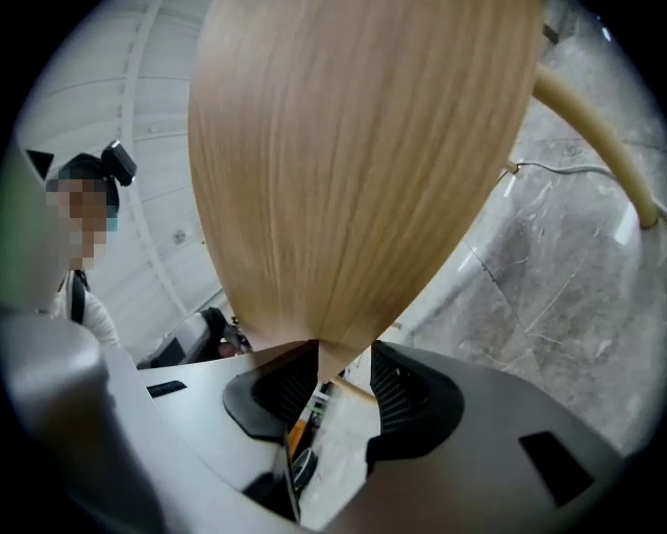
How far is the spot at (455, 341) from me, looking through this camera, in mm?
366
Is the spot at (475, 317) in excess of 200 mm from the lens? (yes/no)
yes
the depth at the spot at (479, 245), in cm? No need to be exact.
43
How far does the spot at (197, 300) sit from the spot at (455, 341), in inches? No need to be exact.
147
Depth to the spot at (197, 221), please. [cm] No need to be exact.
195
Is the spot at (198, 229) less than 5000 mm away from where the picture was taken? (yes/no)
yes
